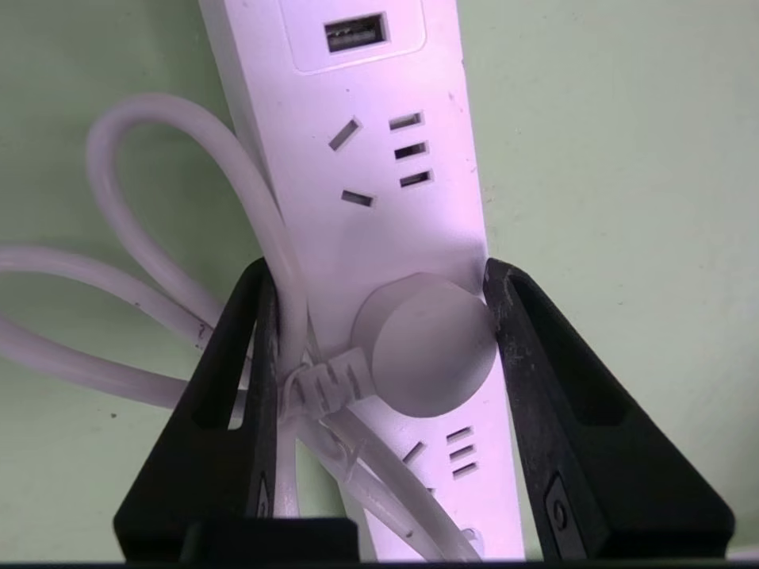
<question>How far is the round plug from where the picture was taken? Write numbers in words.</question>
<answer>thirteen centimetres</answer>
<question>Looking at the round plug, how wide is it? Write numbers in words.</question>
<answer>three centimetres</answer>
